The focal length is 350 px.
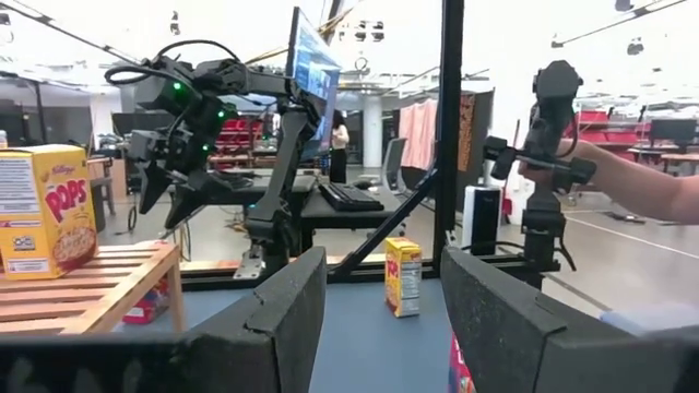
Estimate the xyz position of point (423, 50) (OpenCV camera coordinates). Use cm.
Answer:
(98.9, -208.7, 493.6)

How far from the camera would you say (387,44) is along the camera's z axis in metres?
4.91

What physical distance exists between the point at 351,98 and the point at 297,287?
5.18m

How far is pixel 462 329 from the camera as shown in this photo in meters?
0.09

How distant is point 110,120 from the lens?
16.306 ft

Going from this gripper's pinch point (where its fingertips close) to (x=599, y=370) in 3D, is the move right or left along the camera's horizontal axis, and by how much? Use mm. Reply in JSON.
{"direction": "right", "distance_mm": 23}

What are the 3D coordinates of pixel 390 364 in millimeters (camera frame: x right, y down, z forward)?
(52, 224, 482)

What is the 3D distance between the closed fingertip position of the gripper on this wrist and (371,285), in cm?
63.6

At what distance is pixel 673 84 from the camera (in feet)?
13.91

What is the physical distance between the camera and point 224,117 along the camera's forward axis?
1.882 ft

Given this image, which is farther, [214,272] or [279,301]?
[214,272]

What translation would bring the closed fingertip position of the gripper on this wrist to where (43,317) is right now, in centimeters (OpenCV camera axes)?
(-25.1, 7.2, 16.3)

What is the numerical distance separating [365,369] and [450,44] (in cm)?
59.6

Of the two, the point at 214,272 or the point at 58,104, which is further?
the point at 58,104

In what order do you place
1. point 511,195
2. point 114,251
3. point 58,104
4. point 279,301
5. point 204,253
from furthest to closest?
point 58,104 → point 511,195 → point 204,253 → point 114,251 → point 279,301

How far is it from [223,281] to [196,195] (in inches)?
9.56

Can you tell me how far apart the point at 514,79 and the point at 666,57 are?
1814mm

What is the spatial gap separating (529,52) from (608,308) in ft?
10.21

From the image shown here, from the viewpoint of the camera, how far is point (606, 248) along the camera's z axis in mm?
3477

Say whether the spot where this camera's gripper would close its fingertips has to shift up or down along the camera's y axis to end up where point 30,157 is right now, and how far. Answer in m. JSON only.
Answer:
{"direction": "up", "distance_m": 0.056}

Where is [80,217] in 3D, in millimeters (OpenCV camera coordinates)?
(-287, 19, 369)

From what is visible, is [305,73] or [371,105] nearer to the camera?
[305,73]

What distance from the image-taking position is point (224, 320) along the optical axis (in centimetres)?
6.2

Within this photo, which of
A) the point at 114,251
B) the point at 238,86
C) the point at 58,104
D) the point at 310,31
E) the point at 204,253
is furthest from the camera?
the point at 58,104

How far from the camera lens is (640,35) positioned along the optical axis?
4.21 m

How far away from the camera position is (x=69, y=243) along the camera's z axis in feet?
1.15

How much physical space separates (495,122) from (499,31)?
1110 mm
